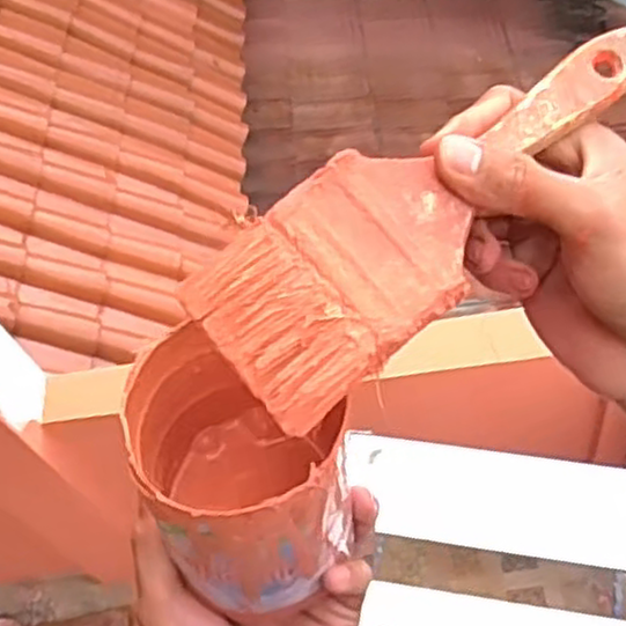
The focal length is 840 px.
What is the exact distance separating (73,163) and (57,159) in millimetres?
54

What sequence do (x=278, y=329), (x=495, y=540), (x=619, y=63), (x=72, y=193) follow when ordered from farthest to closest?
(x=72, y=193) → (x=495, y=540) → (x=619, y=63) → (x=278, y=329)

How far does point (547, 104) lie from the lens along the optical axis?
0.295m

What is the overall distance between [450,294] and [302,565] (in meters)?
0.137

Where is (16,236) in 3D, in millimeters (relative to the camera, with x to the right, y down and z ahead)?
(-875, -231, 2575)

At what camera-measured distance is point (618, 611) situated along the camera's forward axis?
2.007 ft

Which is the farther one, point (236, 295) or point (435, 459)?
point (435, 459)

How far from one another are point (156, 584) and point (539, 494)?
1.261ft

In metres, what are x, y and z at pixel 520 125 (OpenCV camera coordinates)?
(0.075, -0.068, 0.296)

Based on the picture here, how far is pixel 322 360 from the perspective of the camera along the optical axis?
271 mm

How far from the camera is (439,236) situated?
284 millimetres

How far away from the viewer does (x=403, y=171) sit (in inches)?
11.35

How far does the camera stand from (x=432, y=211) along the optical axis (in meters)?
0.286

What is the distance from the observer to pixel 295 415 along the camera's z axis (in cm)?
27.2

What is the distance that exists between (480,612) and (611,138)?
0.448 metres

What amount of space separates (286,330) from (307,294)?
14mm

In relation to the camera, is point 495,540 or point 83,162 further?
point 83,162

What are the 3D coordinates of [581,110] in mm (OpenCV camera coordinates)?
(99, -75, 298)

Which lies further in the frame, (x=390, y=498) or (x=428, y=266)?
(x=390, y=498)

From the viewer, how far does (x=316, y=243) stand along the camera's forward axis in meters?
0.280

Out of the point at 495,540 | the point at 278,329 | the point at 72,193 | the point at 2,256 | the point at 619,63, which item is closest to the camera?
the point at 278,329

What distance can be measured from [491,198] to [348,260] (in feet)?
0.175

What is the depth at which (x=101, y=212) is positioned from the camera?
2766 mm
